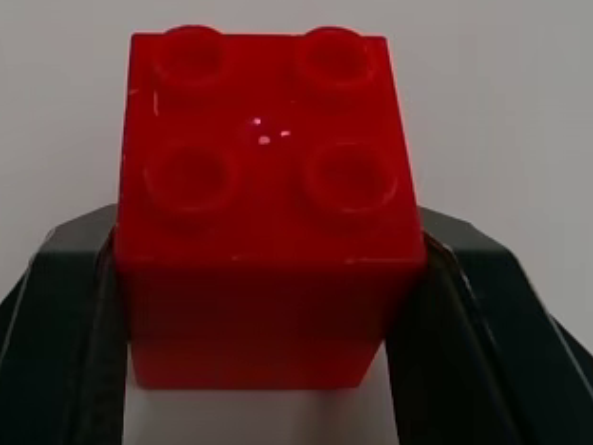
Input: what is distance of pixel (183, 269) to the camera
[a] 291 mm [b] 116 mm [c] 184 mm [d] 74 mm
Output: d
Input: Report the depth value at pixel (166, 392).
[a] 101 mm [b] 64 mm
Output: a
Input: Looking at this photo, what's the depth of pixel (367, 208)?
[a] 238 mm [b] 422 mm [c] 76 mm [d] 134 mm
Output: c
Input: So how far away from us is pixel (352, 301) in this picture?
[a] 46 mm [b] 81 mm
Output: b
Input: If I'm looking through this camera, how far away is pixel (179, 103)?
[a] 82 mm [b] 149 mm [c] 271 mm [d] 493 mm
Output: a
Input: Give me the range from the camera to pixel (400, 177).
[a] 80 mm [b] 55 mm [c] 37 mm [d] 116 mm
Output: a
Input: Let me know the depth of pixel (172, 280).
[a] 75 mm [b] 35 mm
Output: a
